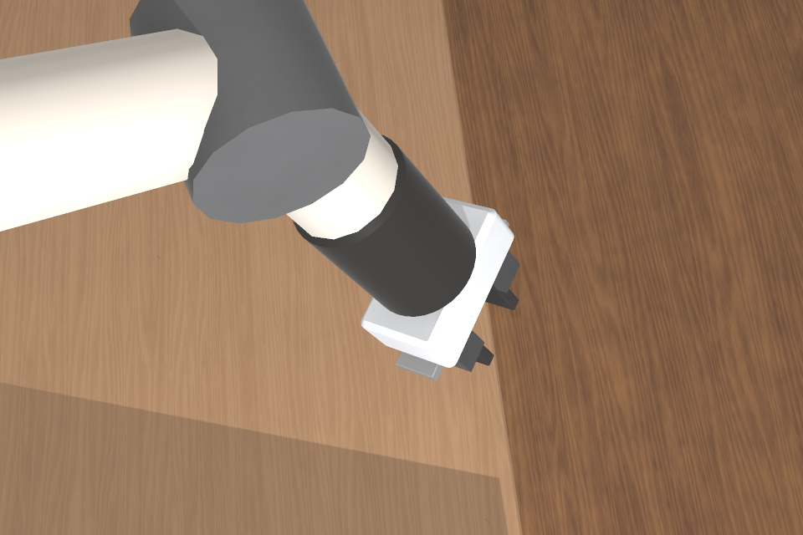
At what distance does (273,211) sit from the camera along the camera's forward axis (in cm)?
36.8

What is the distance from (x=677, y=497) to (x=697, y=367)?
200mm

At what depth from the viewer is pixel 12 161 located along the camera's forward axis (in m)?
0.283

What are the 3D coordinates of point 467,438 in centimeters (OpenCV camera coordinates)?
(5.4, 13.9, 80.7)

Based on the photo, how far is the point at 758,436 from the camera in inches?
56.72

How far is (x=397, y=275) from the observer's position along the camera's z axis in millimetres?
427

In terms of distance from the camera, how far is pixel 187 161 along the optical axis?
12.80 inches

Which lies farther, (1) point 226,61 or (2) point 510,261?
(2) point 510,261

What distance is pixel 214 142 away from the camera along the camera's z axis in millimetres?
319

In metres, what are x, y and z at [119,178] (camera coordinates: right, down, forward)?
(-0.088, -0.028, 0.310)

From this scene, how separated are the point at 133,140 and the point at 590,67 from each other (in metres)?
1.483

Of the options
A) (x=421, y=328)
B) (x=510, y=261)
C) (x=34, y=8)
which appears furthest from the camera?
(x=34, y=8)

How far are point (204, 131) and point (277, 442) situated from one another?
52.1 cm

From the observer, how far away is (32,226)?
0.886 meters

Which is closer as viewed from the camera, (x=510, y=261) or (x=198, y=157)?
(x=198, y=157)

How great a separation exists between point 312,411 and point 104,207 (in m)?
0.271

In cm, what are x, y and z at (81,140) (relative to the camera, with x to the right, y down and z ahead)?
(-9.5, -3.8, 29.6)

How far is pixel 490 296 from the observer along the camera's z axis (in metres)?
0.528

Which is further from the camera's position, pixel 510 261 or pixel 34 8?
pixel 34 8

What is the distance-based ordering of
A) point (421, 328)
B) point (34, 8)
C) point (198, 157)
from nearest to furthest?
point (198, 157)
point (421, 328)
point (34, 8)

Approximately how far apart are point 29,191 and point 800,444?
53.65 inches

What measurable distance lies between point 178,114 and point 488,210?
19.7 cm

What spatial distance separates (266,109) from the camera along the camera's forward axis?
0.317m
